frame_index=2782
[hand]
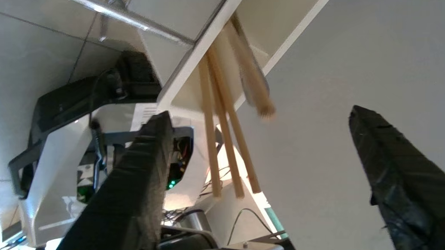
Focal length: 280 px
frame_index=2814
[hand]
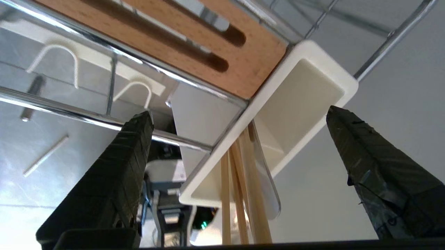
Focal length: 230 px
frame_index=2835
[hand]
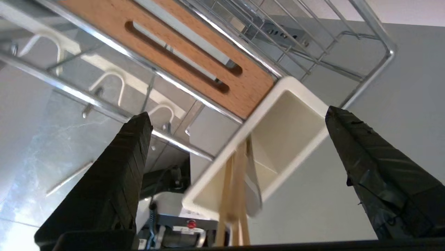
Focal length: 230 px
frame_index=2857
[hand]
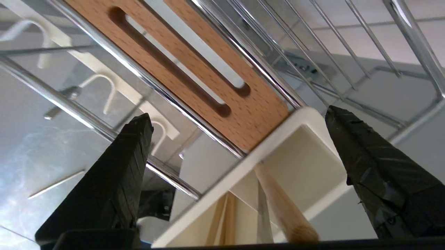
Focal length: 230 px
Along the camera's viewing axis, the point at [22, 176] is 822 mm out.
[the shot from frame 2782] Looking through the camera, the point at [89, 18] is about 744 mm away.
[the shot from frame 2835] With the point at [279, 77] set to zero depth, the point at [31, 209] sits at 728 mm.
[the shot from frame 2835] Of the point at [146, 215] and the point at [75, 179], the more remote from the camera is the point at [75, 179].
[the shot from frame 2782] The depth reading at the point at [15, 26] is 685 mm.
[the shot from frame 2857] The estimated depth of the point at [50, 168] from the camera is 818 mm.
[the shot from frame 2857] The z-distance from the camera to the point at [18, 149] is 773 mm.
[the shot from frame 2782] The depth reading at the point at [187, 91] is 255 mm.
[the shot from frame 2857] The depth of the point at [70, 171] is 826 mm.
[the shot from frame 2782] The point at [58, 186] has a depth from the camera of 728 mm.
